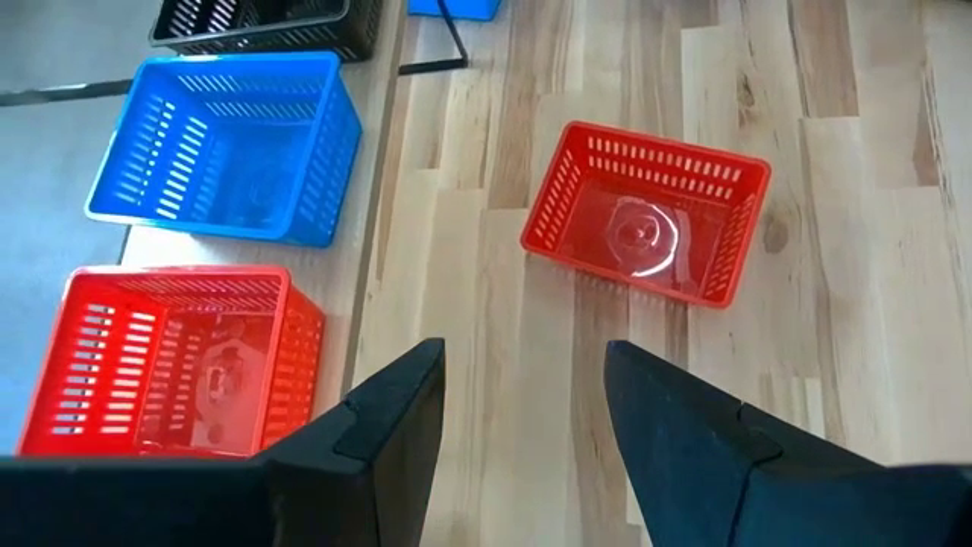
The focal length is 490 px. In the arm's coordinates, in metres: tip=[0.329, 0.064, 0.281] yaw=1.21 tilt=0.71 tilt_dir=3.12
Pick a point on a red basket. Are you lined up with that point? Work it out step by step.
Red basket: at (649, 199)
Spot straight below the gripper: (610, 417)
Error right in the image ≈ 0.046 m
Error up in the image ≈ 0.180 m
Image right, in the arm's axes = (cos(yaw), sin(yaw)) = (cos(1.21), sin(1.21)) = (0.353, 0.936)
Image up, in the arm's axes = (-sin(yaw), cos(yaw)) = (-0.936, 0.353)
Move = error right × image right + error up × image up = 0.046 × (0.353, 0.936) + 0.180 × (-0.936, 0.353) = (-0.152, 0.107) m
Target = tip + move = (0.329, 0.064) + (-0.152, 0.107) = (0.177, 0.171) m
Distance to move = √((-0.152)² + 0.107²) = 0.186 m
Lined up (within 0.02 m)? 0.186 ≥ 0.02, so no
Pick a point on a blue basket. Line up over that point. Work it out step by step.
Blue basket: at (228, 164)
Spot straight below the gripper: (610, 417)
Error right in the image ≈ -0.250 m
Error up in the image ≈ 0.174 m
Image right, in the arm's axes = (cos(yaw), sin(yaw)) = (cos(1.21), sin(1.21)) = (0.353, 0.936)
Image up, in the arm's axes = (-sin(yaw), cos(yaw)) = (-0.936, 0.353)
Move = error right × image right + error up × image up = -0.250 × (0.353, 0.936) + 0.174 × (-0.936, 0.353) = (-0.251, -0.173) m
Target = tip + move = (0.329, 0.064) + (-0.251, -0.173) = (0.078, -0.109) m
Distance to move = √((-0.251)² + (-0.173)²) = 0.305 m
Already lined up (within 0.02 m)? 0.305 ≥ 0.02, so no
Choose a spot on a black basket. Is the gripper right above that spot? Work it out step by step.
Black basket: at (187, 28)
Spot straight below the gripper: (610, 417)
Error right in the image ≈ -0.267 m
Error up in the image ≈ 0.266 m
Image right, in the arm's axes = (cos(yaw), sin(yaw)) = (cos(1.21), sin(1.21)) = (0.353, 0.936)
Image up, in the arm's axes = (-sin(yaw), cos(yaw)) = (-0.936, 0.353)
Move = error right × image right + error up × image up = -0.267 × (0.353, 0.936) + 0.266 × (-0.936, 0.353) = (-0.343, -0.156) m
Target = tip + move = (0.329, 0.064) + (-0.343, -0.156) = (-0.014, -0.092) m
Distance to move = √((-0.343)² + (-0.156)²) = 0.377 m
Lined up (within 0.02 m)? 0.377 ≥ 0.02, so no
